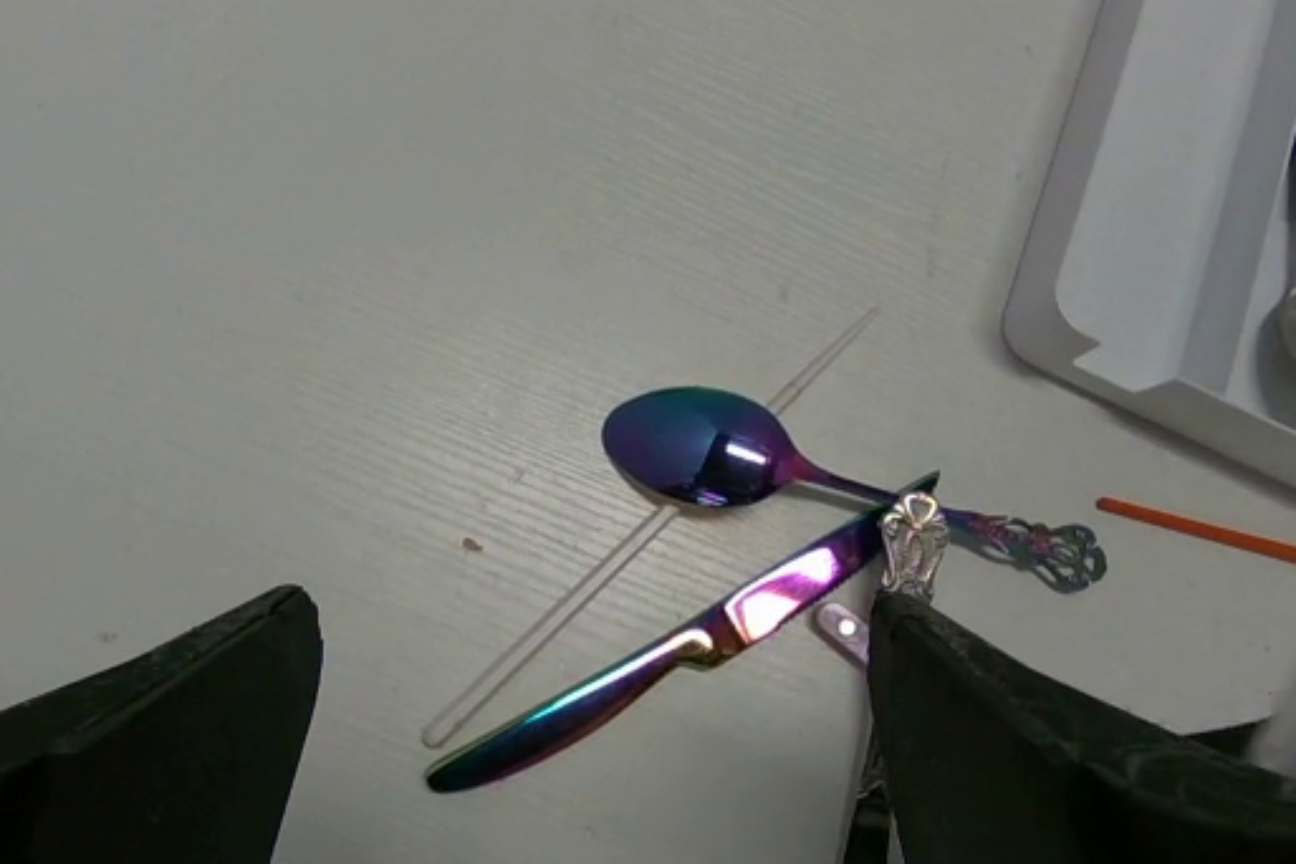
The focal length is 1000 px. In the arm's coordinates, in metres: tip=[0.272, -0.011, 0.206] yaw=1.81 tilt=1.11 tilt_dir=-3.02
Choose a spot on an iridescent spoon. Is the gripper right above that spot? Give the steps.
Iridescent spoon: pixel (698, 445)
Where the gripper would land: (483, 668)
Gap right in the image ≈ 0.072 m
Gap up in the image ≈ 0.078 m
Image right, in the arm's axes = (cos(yaw), sin(yaw)) = (cos(1.81), sin(1.81)) = (-0.237, 0.972)
Image up, in the arm's axes = (-sin(yaw), cos(yaw)) = (-0.972, -0.237)
Move = gap right × image right + gap up × image up = 0.072 × (-0.237, 0.972) + 0.078 × (-0.972, -0.237) = (-0.093, 0.051) m
Goal = tip + move = (0.272, -0.011) + (-0.093, 0.051) = (0.179, 0.040) m
Length of the move = √((-0.093)² + 0.051²) = 0.106 m
Lined up (within 0.02 m)? 0.106 ≥ 0.02, so no
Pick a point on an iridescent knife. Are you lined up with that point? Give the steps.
Iridescent knife: pixel (754, 610)
Where the gripper would land: (483, 668)
Gap right in the image ≈ 0.095 m
Gap up in the image ≈ 0.022 m
Image right, in the arm's axes = (cos(yaw), sin(yaw)) = (cos(1.81), sin(1.81)) = (-0.237, 0.972)
Image up, in the arm's axes = (-sin(yaw), cos(yaw)) = (-0.972, -0.237)
Move = gap right × image right + gap up × image up = 0.095 × (-0.237, 0.972) + 0.022 × (-0.972, -0.237) = (-0.044, 0.087) m
Goal = tip + move = (0.272, -0.011) + (-0.044, 0.087) = (0.228, 0.076) m
Length of the move = √((-0.044)² + 0.087²) = 0.097 m
Lined up (within 0.02 m)? 0.097 ≥ 0.02, so no
